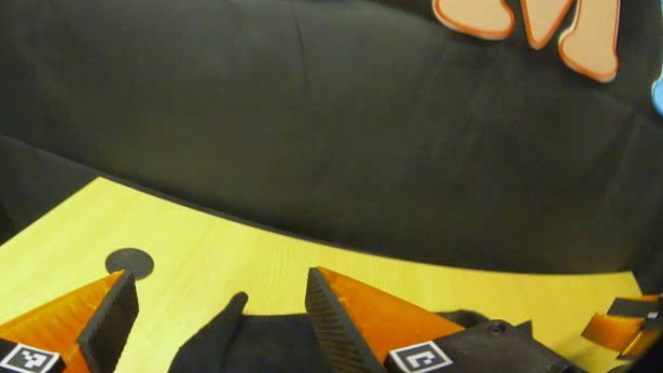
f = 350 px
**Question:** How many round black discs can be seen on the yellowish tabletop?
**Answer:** one

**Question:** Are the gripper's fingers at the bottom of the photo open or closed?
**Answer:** open

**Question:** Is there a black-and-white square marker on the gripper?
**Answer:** yes

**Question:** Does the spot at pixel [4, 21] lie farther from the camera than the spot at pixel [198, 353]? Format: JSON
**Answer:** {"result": true}

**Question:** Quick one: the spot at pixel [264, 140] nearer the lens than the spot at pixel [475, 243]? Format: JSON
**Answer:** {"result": true}

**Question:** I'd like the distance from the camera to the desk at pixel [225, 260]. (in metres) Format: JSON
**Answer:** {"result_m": 0.358}

